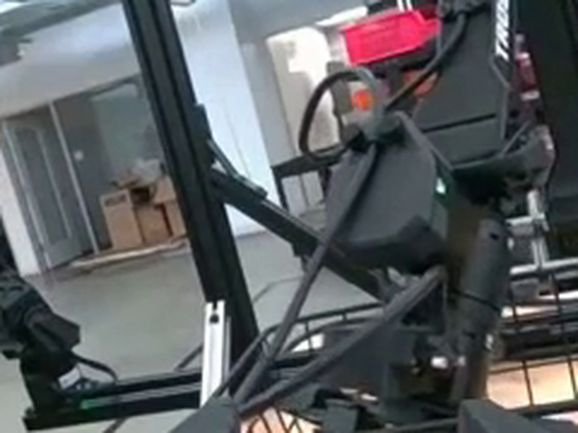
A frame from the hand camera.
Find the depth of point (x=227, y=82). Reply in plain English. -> Depth: 5.11 metres.
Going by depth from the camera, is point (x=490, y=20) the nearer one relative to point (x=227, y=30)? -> yes
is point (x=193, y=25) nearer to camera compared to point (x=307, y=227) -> no
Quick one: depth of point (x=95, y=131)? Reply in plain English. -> Approximately 5.13 metres.
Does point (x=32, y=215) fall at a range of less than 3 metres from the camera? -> no
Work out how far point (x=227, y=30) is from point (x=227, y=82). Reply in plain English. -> They're about 0.33 metres apart.
